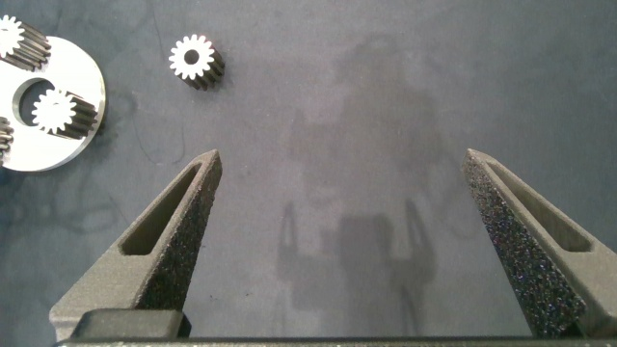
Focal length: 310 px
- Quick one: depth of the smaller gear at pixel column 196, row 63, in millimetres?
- 289 mm
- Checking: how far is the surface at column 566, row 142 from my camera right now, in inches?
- 10 in
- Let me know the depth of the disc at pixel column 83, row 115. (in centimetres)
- 29 cm
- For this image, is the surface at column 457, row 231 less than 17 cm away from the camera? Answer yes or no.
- no
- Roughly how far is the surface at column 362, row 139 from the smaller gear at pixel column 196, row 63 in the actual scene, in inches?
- 7 in
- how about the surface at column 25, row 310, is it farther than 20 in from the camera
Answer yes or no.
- no
